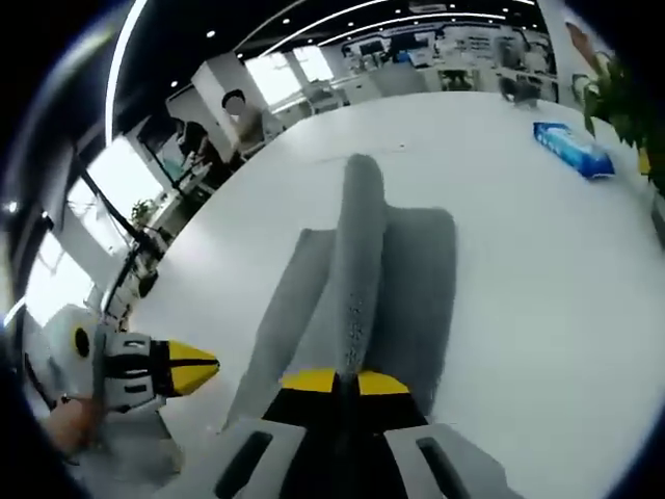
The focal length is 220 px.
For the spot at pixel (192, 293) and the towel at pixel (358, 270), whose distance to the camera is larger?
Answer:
spot at pixel (192, 293)
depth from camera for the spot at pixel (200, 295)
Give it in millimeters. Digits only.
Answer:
310
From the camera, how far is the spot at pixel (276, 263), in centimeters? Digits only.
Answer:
27.8
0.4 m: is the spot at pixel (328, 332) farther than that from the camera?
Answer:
no
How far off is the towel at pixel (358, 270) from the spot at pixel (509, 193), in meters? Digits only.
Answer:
0.230
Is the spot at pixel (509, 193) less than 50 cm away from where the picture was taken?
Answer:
yes
